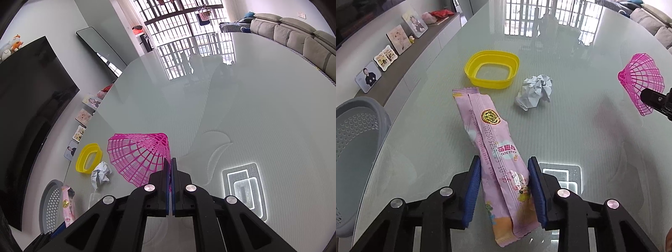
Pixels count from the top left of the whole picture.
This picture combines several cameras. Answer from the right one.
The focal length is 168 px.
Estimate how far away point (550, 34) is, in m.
0.343
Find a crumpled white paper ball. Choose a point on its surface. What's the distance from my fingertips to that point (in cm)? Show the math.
Where the fingertips would meet: at (504, 161), depth ~ 13.1 cm
Crumpled white paper ball: at (535, 94), depth ~ 18.5 cm
Ahead = object depth - fingertip depth = 18.5 - 13.1 = 5.4 cm
Right of the fingertips ~ 3.5 cm
Down from the fingertips ~ -6.1 cm
Distance = sqrt(ahead**2 + right**2 + down**2) = sqrt(5.4**2 + 3.5**2 + (-6.1)**2) = 8.9 cm
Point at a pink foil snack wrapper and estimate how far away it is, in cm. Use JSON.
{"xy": [496, 162], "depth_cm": 10.6}
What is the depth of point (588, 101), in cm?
21.4
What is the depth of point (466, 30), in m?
0.344
